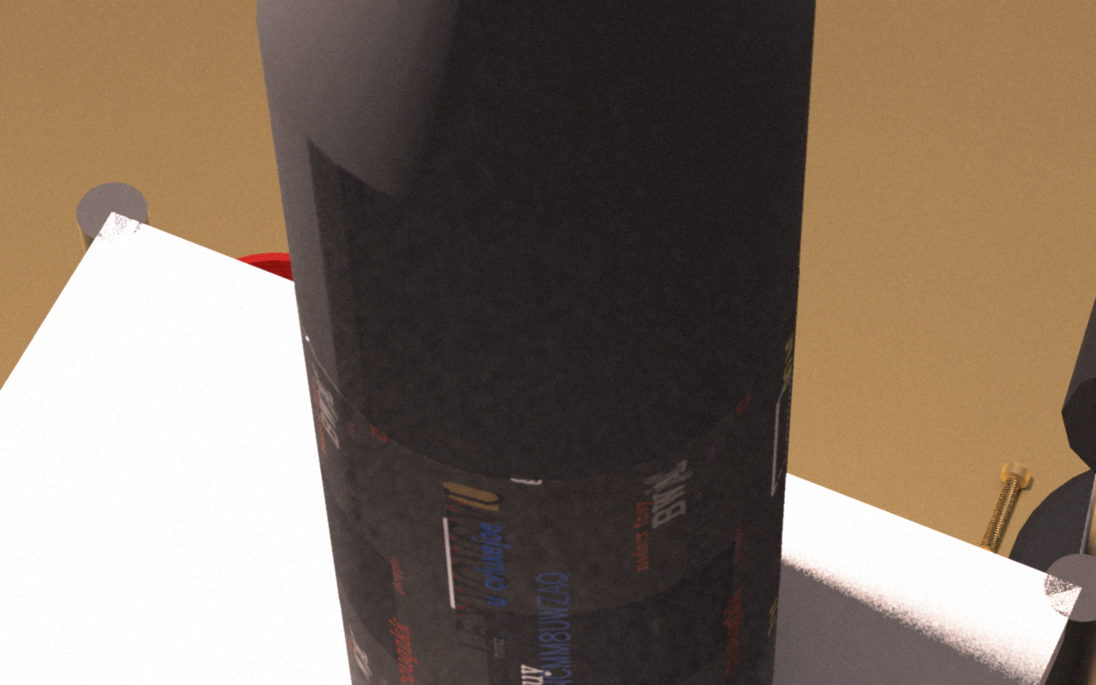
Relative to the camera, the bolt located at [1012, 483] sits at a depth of 128 centimeters.
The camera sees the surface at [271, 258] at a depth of 125 centimeters.
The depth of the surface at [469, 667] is 72 centimeters.
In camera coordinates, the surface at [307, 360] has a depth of 68 centimeters.
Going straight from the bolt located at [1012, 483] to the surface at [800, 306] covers 10 centimeters.
